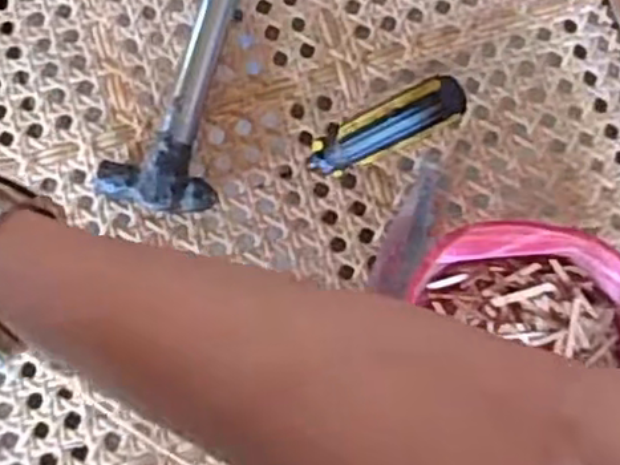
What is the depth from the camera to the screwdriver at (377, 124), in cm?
41.1
